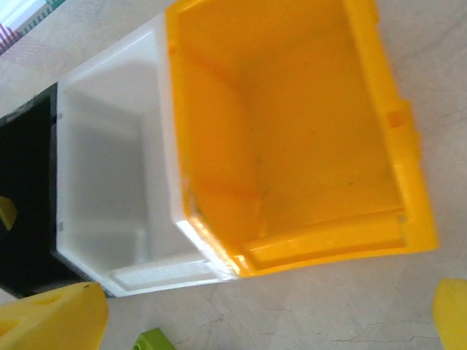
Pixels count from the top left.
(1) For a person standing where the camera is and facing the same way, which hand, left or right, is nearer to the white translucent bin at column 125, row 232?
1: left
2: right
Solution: 1
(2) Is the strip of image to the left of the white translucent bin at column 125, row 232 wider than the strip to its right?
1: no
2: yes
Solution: 1
